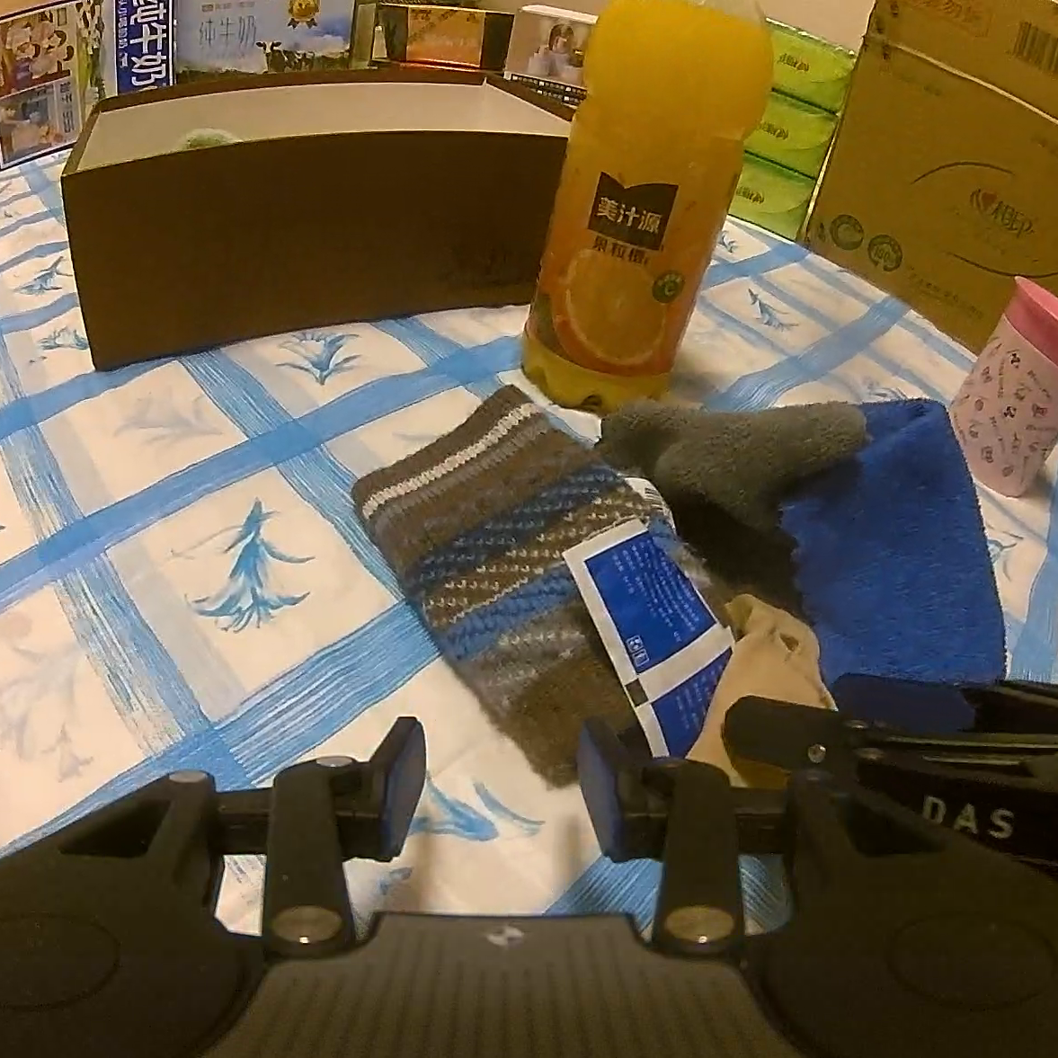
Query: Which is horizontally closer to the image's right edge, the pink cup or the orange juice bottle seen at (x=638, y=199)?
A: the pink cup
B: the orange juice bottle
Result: A
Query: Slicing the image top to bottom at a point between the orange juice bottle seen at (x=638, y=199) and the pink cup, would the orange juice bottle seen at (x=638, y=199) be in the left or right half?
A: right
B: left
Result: B
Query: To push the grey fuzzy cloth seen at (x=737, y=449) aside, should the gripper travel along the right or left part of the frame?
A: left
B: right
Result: B
